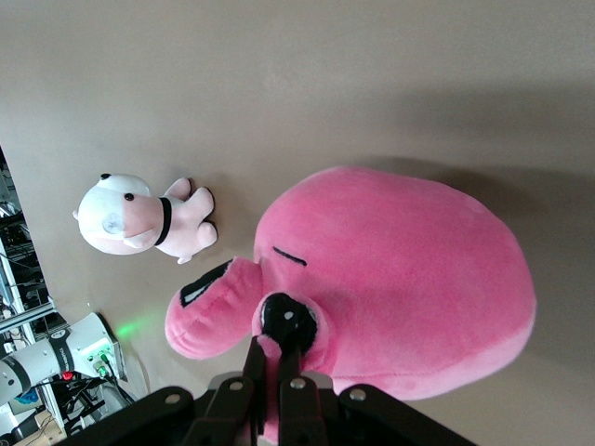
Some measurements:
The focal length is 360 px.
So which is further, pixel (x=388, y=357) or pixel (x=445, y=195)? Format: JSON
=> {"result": "pixel (x=445, y=195)"}
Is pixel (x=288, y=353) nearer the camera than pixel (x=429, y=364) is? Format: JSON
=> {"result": true}
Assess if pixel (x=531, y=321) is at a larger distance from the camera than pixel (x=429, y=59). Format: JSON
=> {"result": false}
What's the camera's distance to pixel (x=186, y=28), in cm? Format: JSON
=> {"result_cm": 48.4}
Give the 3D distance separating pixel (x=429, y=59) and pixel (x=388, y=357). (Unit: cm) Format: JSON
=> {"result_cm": 24.5}
